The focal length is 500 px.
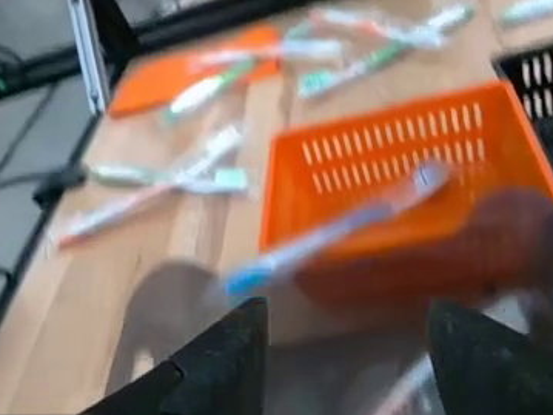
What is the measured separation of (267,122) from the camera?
457 mm

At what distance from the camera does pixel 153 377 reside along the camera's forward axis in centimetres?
6.8

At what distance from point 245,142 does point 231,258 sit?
131 mm

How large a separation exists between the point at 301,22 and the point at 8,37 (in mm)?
3900

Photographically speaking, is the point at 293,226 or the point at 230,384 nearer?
the point at 230,384

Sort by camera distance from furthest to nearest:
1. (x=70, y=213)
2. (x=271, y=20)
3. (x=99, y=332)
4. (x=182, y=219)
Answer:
(x=271, y=20)
(x=70, y=213)
(x=182, y=219)
(x=99, y=332)

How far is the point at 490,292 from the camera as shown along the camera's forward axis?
9.62 inches

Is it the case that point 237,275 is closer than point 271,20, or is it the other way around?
point 237,275

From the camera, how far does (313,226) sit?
1.110 feet

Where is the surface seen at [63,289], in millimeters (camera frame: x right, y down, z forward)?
(-165, 64, 391)

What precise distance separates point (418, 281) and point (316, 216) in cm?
10.5

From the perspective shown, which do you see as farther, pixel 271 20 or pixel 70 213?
pixel 271 20

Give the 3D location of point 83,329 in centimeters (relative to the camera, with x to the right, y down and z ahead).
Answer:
(-13.5, 8.6, 35.2)

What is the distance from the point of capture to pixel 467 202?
30.8 centimetres

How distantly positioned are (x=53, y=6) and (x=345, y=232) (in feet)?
14.14

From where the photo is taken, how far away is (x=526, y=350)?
0.245ft

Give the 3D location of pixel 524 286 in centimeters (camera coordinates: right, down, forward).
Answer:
(11.8, 3.7, 23.0)

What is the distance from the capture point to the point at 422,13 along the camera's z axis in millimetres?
499

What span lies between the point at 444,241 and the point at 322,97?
10.00 inches

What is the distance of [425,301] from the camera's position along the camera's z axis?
0.27 meters

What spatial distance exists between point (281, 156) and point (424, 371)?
0.549 ft

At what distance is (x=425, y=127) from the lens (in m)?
0.32

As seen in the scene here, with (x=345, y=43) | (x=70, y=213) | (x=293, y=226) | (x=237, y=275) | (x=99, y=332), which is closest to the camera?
(x=237, y=275)
